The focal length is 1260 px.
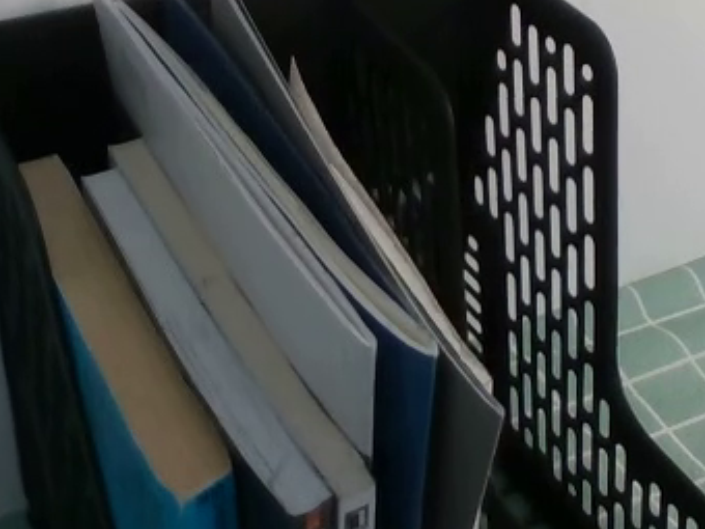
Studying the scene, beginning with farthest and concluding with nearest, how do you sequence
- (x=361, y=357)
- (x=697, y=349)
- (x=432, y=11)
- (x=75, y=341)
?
(x=697, y=349) > (x=432, y=11) > (x=75, y=341) > (x=361, y=357)

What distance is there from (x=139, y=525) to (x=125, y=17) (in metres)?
0.176

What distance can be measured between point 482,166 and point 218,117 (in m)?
0.239

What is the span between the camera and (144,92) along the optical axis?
1.472ft

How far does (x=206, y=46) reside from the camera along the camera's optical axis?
44.2 centimetres

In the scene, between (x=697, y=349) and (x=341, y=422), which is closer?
(x=341, y=422)

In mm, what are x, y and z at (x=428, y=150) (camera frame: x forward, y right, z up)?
(508, 30, 46)

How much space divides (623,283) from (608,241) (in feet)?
0.883

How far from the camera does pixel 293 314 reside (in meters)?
0.376

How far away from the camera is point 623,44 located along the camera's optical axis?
665mm

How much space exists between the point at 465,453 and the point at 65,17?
0.784ft

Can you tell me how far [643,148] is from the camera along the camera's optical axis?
2.404ft

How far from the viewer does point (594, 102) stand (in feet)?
1.757

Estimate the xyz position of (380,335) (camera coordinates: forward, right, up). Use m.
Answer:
(0.339, 0.008, -0.019)

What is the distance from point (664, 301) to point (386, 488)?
47.9 cm

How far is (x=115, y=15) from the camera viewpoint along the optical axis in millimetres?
452

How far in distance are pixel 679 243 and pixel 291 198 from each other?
498mm

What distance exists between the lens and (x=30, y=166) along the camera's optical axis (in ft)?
1.540

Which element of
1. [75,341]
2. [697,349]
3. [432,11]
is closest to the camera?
[75,341]

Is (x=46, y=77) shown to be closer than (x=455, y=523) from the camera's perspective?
No

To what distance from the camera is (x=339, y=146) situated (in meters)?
0.580

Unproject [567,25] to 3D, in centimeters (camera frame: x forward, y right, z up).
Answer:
(53.9, 9.1, 10.2)

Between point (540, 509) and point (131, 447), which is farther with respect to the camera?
point (540, 509)
